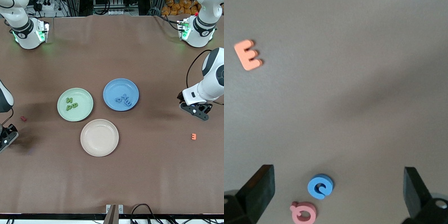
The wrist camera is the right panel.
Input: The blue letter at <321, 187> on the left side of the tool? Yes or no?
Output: yes
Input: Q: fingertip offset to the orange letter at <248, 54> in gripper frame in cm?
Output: left 11.0cm, up 9.9cm and forward 9.5cm
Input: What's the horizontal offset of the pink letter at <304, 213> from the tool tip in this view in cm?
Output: left 5.7cm
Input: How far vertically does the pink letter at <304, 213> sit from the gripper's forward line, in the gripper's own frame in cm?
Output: down 11.5cm
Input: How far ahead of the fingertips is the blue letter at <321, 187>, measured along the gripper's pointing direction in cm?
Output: 11.8cm
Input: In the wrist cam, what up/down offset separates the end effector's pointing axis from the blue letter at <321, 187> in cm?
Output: down 7.1cm
